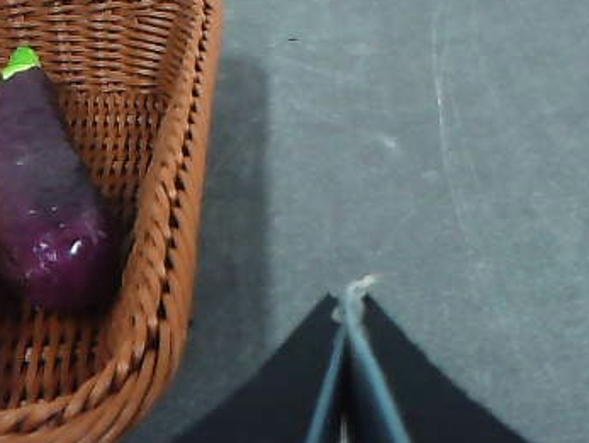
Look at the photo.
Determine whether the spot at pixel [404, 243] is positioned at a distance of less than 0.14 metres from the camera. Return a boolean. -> false
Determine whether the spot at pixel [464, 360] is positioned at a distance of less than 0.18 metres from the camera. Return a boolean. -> false
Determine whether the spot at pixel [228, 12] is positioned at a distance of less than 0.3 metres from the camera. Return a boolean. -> false
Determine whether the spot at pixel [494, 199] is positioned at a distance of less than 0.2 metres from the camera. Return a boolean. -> false
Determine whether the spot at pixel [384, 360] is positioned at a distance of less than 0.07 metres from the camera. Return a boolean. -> false
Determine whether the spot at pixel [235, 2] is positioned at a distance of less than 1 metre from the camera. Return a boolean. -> true
